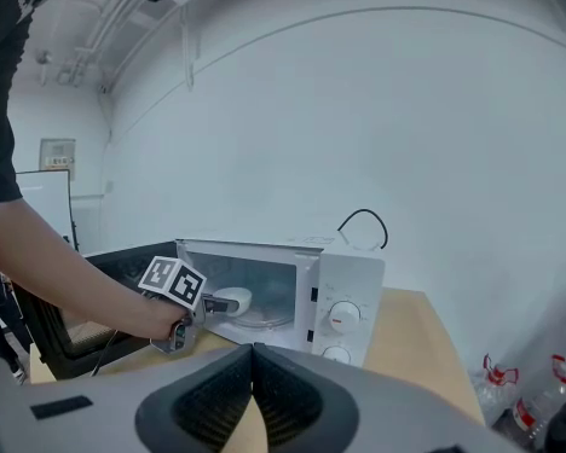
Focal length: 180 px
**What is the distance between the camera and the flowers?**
I'd need a view that shows the flowers, and this one doesn't.

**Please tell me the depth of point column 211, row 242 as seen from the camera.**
0.340 metres.

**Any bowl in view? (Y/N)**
Y

